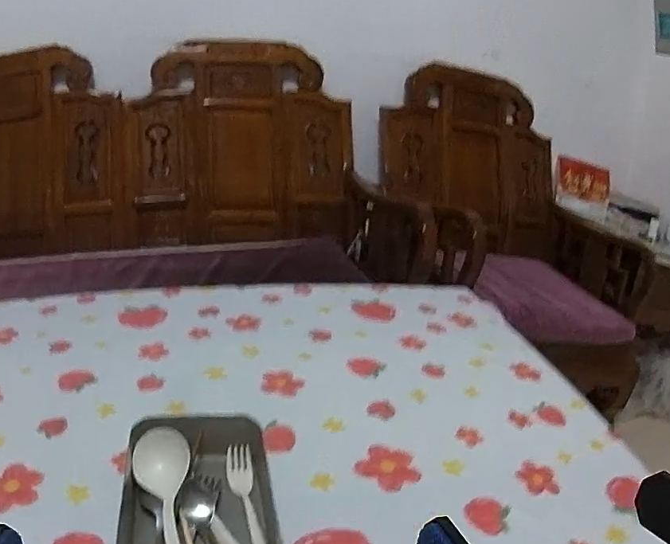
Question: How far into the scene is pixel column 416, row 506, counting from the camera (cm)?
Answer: 42.9 cm.

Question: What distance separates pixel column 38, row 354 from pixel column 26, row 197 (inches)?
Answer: 36.7 in or so.

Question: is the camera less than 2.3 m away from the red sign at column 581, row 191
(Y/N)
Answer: Y

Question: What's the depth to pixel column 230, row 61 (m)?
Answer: 1.408 m or so.

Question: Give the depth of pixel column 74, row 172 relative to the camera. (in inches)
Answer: Close to 52.0 in.

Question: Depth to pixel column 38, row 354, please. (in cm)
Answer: Approximately 59.0 cm.

